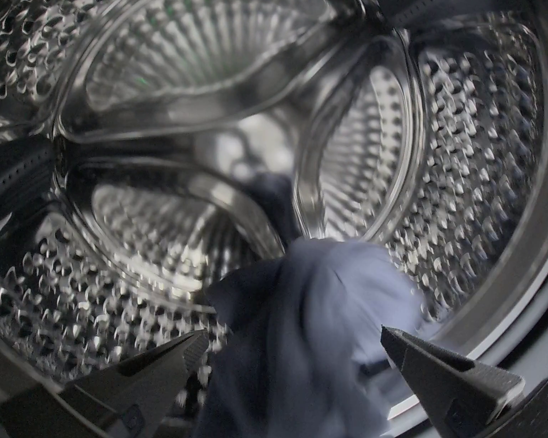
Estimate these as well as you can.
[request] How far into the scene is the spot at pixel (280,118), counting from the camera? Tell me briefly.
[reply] The spot at pixel (280,118) lies at roughly 17.5cm from the camera.
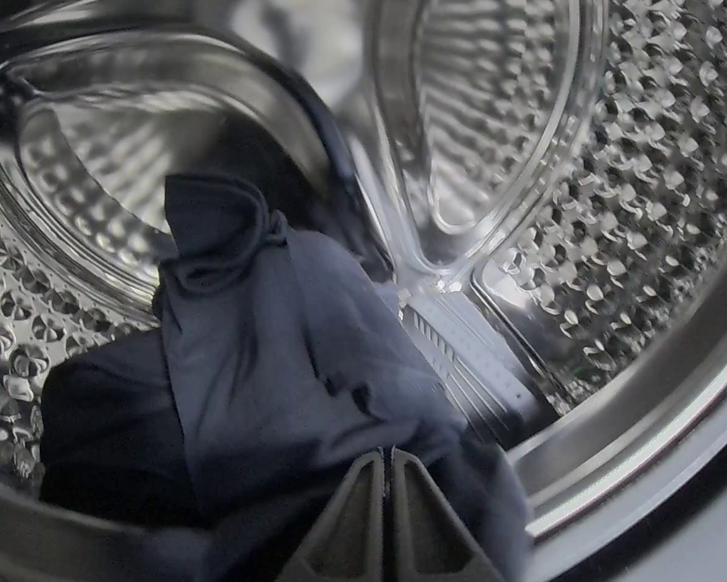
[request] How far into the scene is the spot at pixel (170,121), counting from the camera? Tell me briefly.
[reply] The spot at pixel (170,121) lies at roughly 17.2cm from the camera.
